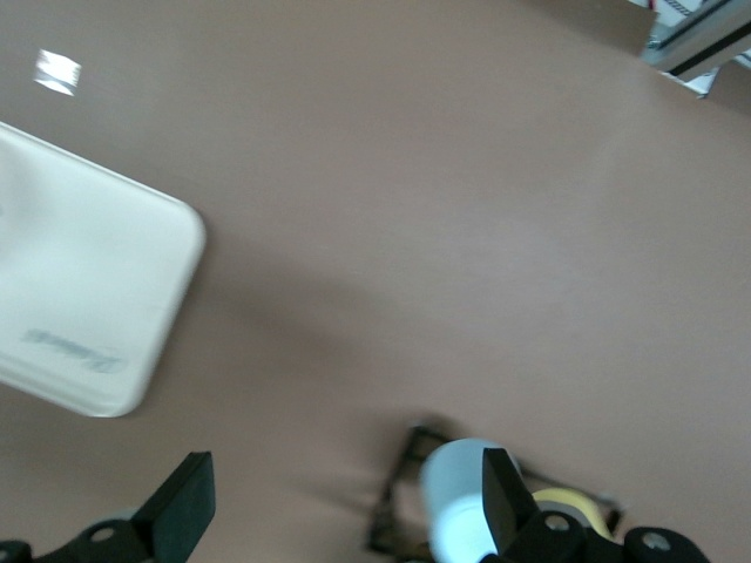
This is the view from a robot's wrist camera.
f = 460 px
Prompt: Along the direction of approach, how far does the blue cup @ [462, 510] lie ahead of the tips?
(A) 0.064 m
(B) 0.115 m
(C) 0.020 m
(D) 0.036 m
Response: (B)

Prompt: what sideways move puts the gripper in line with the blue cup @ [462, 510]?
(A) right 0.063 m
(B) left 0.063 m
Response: (A)

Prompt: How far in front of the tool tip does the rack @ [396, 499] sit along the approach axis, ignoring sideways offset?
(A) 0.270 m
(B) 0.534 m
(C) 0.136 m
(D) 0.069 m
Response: (A)

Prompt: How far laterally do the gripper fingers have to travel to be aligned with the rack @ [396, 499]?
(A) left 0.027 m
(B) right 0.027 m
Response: (B)

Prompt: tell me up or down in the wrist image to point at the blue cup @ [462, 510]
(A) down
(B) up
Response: (A)

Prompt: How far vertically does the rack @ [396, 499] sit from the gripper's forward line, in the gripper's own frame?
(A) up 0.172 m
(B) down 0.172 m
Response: (B)

